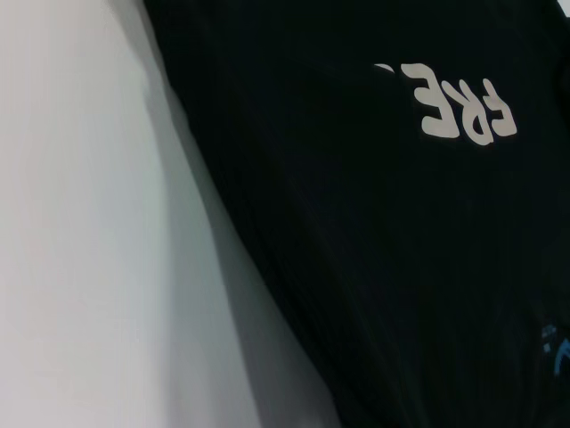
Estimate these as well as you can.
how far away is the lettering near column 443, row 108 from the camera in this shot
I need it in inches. approximately 13.8 inches
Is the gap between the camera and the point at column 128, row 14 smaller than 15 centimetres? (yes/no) no
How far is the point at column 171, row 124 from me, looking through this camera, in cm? approximately 22.6 centimetres
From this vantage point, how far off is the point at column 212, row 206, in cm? approximately 22.2 centimetres
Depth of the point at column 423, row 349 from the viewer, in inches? approximately 10.0 inches
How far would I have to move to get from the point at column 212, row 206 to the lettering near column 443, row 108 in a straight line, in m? approximately 0.196 metres
